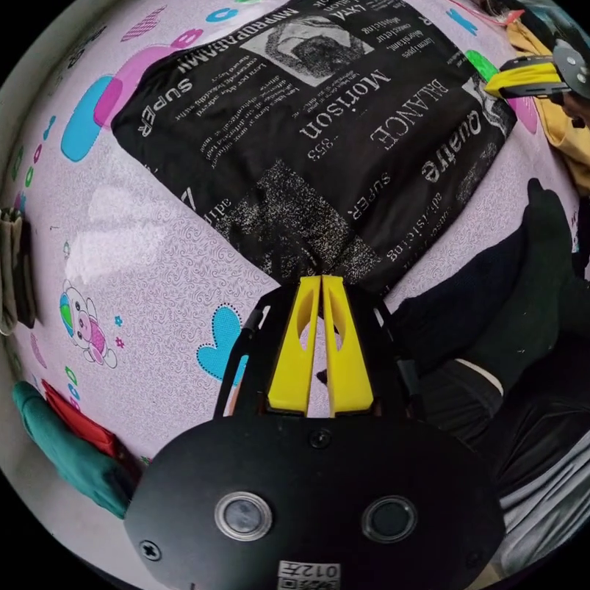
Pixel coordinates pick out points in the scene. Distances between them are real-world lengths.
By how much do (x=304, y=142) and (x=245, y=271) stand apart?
14.2cm

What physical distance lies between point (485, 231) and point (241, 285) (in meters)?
0.324

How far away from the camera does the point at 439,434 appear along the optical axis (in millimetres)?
44

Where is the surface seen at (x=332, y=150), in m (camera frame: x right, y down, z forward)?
(0.033, -0.134, 0.162)

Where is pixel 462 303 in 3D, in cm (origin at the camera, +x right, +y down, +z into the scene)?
(20.4, 1.3, 20.3)

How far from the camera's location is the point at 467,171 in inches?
6.60

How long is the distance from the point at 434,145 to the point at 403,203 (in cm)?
8.5

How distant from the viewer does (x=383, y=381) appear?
0.067 m

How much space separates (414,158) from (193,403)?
424 millimetres

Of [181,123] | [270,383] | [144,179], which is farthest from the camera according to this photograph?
[144,179]

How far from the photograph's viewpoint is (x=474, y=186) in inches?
6.87

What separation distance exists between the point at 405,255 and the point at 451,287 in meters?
0.081

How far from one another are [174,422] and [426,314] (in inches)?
16.92

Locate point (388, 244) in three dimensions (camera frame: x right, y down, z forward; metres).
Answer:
(0.091, -0.050, 0.188)

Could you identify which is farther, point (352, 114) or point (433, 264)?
point (433, 264)

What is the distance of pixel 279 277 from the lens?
0.650ft

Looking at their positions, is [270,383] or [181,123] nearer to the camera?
[270,383]

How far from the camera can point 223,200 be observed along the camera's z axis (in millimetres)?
177

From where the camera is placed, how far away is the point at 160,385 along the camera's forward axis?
0.880 feet

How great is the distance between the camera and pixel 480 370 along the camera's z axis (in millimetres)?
181

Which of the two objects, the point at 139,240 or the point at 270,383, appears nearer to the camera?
the point at 270,383

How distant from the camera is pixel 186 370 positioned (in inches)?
10.07

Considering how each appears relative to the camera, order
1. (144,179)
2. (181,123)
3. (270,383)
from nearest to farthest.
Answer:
(270,383)
(181,123)
(144,179)
